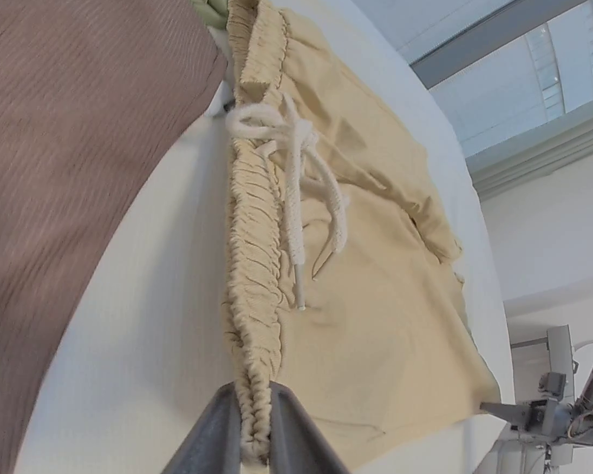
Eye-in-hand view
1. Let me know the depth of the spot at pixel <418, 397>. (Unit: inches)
9.3 inches or so.
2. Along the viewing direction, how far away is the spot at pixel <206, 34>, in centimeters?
It's 16.2 centimeters away.
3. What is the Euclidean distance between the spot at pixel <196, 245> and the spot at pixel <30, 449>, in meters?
They're about 0.119 meters apart.
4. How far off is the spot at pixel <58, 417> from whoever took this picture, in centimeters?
Approximately 6.9 centimeters.
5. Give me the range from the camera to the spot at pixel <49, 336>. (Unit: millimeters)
It's 74 millimeters away.
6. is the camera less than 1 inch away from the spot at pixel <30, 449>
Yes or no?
no
